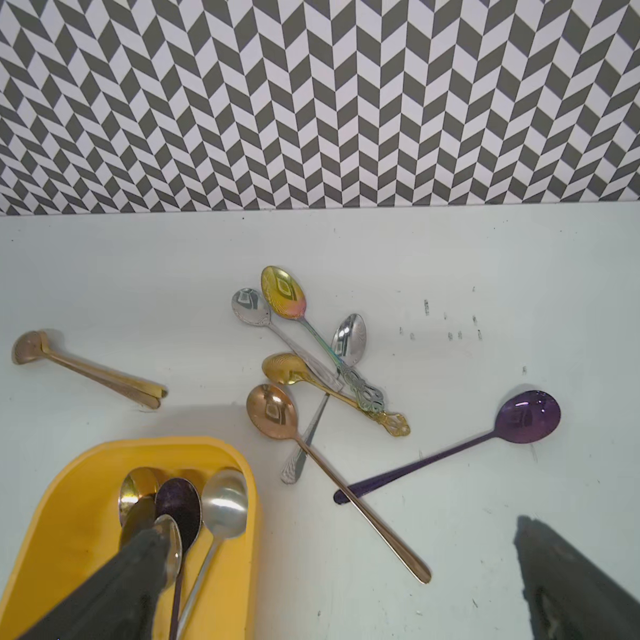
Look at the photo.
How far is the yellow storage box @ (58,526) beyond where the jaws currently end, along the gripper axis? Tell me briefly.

12.0 centimetres ahead.

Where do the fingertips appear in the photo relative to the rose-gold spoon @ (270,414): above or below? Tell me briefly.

In the photo, the fingertips are below the rose-gold spoon @ (270,414).

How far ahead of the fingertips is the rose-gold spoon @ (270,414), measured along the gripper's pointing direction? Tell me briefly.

About 20.8 centimetres along the axis.

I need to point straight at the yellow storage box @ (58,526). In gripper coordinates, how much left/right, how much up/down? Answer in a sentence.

Move 20.3 centimetres left and 16.0 centimetres down.

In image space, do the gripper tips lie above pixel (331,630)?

Yes.

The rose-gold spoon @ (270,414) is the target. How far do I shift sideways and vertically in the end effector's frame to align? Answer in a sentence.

Shift 4.6 centimetres left and 12.8 centimetres down.

